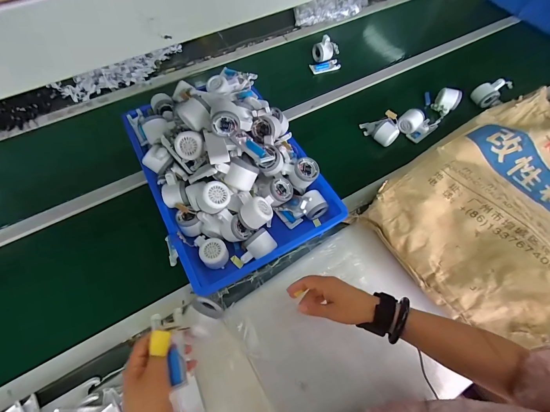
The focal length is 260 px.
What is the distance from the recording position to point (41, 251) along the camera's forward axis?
584mm

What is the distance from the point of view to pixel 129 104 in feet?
2.836

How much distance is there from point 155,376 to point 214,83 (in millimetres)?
624

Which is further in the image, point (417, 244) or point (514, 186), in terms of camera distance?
point (514, 186)

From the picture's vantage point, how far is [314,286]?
0.423 meters

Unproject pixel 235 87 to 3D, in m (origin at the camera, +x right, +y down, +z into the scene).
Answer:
(-0.103, -0.311, 0.683)

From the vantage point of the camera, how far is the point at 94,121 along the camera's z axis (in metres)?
0.839

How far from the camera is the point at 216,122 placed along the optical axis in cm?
50.9

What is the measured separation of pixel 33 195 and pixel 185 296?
59.7 cm

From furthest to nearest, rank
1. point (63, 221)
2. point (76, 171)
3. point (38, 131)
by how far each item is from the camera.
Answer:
point (76, 171) → point (38, 131) → point (63, 221)

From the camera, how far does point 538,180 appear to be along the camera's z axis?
0.660 metres

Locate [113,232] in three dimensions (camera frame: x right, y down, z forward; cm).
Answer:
(-44.1, 7.2, 70.9)

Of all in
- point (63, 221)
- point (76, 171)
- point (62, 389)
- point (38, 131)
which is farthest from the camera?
point (76, 171)

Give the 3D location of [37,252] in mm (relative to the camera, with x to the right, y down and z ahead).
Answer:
(-528, 104, 579)

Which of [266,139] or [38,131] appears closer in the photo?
[266,139]

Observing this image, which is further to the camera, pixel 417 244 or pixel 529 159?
pixel 529 159

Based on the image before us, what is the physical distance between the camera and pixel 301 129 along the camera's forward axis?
709 mm

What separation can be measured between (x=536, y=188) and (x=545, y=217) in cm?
11.5

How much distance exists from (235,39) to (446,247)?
110.3cm

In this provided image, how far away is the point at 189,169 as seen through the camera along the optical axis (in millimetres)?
595

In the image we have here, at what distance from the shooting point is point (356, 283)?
568 millimetres

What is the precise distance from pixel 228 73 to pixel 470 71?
74.9 cm

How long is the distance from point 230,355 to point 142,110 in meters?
0.639
